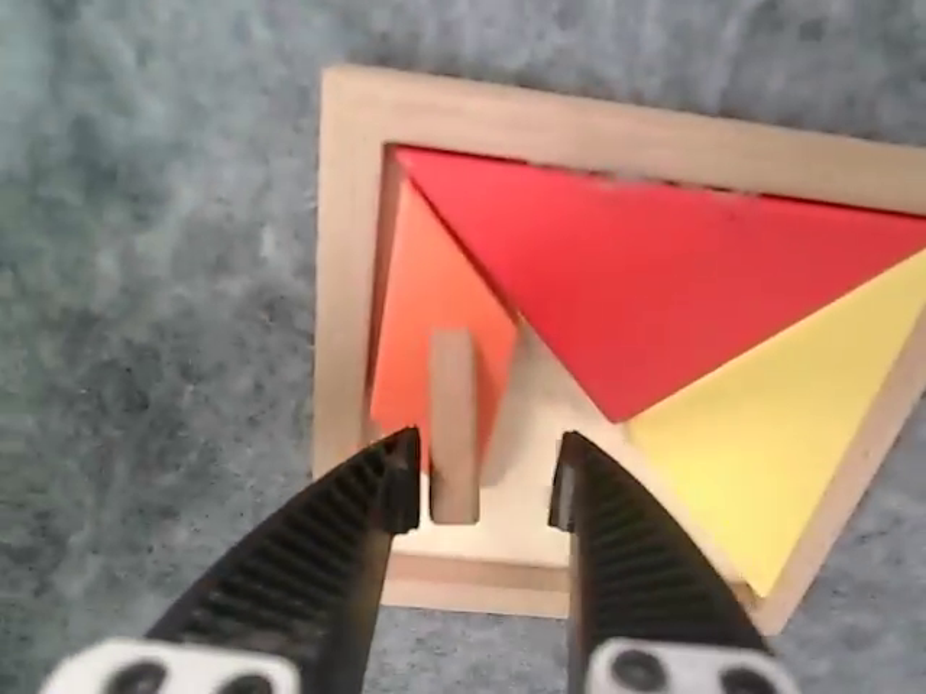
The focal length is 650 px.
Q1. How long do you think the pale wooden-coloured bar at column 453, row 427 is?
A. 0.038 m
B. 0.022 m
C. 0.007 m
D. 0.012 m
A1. A

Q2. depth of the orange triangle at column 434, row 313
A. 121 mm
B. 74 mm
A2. A

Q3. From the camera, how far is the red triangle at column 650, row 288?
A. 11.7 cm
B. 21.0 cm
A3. A

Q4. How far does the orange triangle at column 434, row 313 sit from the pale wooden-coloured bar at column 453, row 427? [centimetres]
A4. 2.2 cm.

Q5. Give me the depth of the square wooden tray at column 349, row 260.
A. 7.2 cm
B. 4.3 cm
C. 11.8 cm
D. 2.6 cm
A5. C

